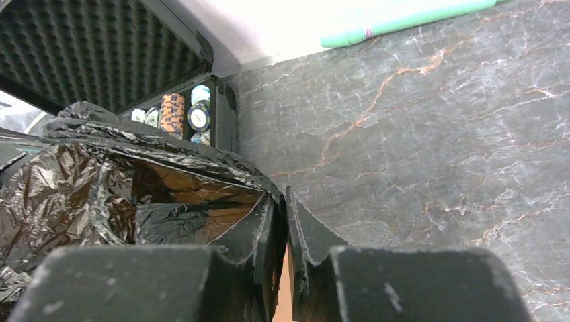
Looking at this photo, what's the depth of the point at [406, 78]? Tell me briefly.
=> 34.8 cm from the camera.
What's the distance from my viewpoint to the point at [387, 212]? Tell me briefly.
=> Around 31.8 cm.
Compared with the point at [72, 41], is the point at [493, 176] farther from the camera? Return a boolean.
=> False
